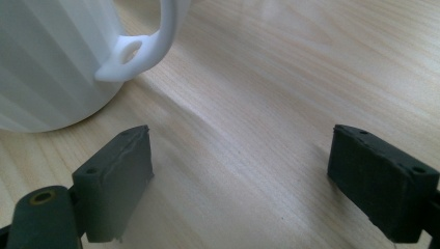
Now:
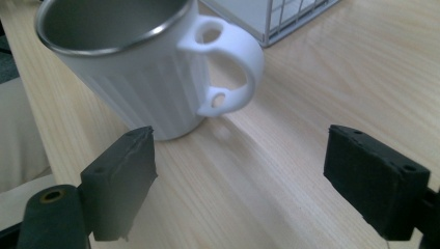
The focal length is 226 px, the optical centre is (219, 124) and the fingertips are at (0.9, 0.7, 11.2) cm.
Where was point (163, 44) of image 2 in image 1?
out of view
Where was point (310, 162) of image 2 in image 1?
[290, 142]
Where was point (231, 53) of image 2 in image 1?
out of view
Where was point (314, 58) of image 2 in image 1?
[278, 4]
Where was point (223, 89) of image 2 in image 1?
[141, 36]
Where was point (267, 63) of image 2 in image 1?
[213, 12]
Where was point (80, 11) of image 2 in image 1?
out of view
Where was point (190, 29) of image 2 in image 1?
out of view
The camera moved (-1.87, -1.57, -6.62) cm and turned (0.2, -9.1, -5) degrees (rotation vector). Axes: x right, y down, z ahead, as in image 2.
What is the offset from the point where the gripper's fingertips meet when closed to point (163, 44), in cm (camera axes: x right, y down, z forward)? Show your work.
In image 1: out of view, so can't triangulate
Depth ≈ 10.7 cm
Right of the camera = (x − centre x) × depth / focal length = (163 − 219) × 10.7 / 226 = -2.7 cm
Down from the camera = (y − centre y) × depth / focal length = (44 − 124) × 10.7 / 226 = -3.8 cm
Offset = (right, down, depth) − fingertips = (-2.7, -3.8, 10.7) − (0.9, 0.7, 11.2) = (-3.6, -4.5, -0.5) cm
Between the fingers? no
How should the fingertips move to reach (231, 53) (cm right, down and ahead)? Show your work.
In image 1: out of view, so can't triangulate
Depth ≈ 11.8 cm
Right of the camera = (x − centre x) × depth / focal length = (231 − 219) × 11.8 / 226 = 0.6 cm
Down from the camera = (y − centre y) × depth / focal length = (53 − 124) × 11.8 / 226 = -3.7 cm
Offset = (right, down, depth) − fingertips = (0.6, -3.7, 11.8) − (0.9, 0.7, 11.2) = (-0.3, -4.4, 0.6) cm
Between the fingers? no
